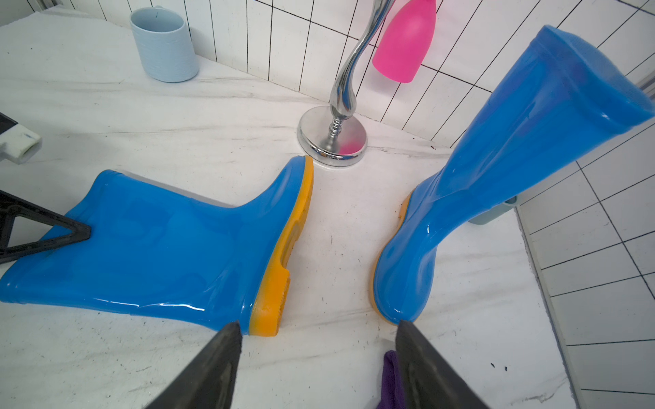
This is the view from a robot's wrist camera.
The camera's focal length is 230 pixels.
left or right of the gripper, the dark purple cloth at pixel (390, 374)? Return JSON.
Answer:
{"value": "right"}
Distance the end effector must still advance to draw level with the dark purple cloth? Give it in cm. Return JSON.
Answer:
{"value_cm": 10.0}
